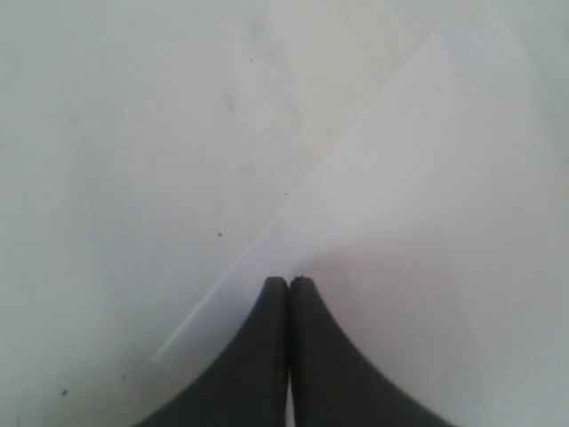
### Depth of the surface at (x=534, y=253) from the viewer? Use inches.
7.2 in.

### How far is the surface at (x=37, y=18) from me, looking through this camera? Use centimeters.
11.0 cm.

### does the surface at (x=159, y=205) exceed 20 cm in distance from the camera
No.

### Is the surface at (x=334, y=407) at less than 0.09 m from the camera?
Yes.

